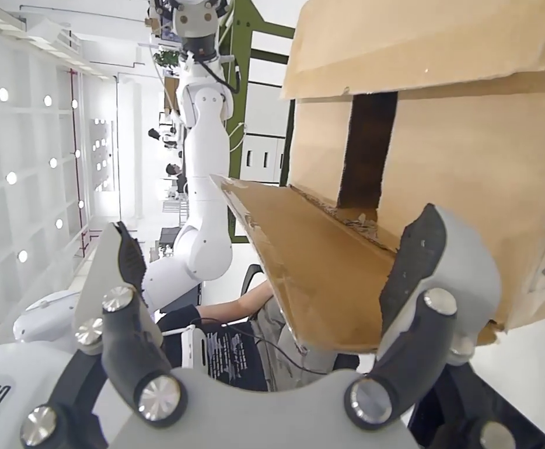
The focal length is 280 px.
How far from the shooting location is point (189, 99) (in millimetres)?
497

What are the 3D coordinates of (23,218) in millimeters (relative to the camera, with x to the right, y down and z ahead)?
(-4736, -96, 5076)

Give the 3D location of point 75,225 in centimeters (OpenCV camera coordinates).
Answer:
(-476.3, 2.4, 656.9)

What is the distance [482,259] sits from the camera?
78mm

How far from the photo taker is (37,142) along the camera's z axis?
5.331m

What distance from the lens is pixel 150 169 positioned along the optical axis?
6249 millimetres

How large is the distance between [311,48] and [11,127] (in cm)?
661.2

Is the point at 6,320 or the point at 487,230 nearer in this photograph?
the point at 487,230

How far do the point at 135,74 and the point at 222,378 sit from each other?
6898 mm

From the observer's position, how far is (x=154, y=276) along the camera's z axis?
54.0cm

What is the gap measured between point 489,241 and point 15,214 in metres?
6.760

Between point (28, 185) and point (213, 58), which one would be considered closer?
point (213, 58)

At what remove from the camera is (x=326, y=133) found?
0.302m

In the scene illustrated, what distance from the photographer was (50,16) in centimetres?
432.4

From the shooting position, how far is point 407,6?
0.162 m

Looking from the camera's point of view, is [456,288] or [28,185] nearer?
[456,288]

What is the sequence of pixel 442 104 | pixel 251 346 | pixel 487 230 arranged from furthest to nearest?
pixel 251 346, pixel 442 104, pixel 487 230

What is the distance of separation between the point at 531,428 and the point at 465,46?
35.7cm

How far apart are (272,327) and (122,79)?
22.617 feet

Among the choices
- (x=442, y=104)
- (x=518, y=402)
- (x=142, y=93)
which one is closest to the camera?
(x=442, y=104)

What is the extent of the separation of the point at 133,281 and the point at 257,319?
98.2cm

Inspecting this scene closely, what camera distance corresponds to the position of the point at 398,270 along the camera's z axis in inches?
3.75

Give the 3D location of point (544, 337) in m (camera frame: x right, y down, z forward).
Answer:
(0.254, 0.107, 0.242)
